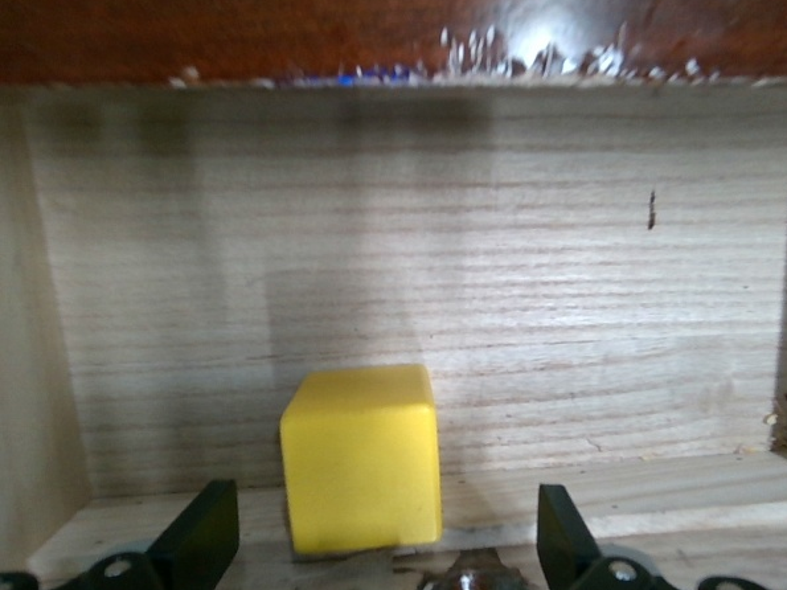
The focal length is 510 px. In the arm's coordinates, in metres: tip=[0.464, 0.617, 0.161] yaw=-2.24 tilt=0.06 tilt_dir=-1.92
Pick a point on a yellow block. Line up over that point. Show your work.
Yellow block: pixel (361, 457)
Going straight down, the gripper lands at: (392, 496)
Offset right in the image ≈ -0.010 m
Offset up in the image ≈ 0.015 m
Image right, in the arm's axes = (cos(yaw), sin(yaw)) = (cos(-2.24), sin(-2.24)) = (-0.620, -0.784)
Image up, in the arm's axes = (-sin(yaw), cos(yaw)) = (0.784, -0.620)
Move = offset right × image right + offset up × image up = -0.010 × (-0.620, -0.784) + 0.015 × (0.784, -0.620) = (0.018, -0.001) m
Goal = tip + move = (0.464, 0.617) + (0.018, -0.001) = (0.482, 0.616) m
Distance to move = √(0.018² + (-0.001)²) = 0.018 m
Lined up before moving (within 0.02 m)? 0.018 < 0.02, so yes
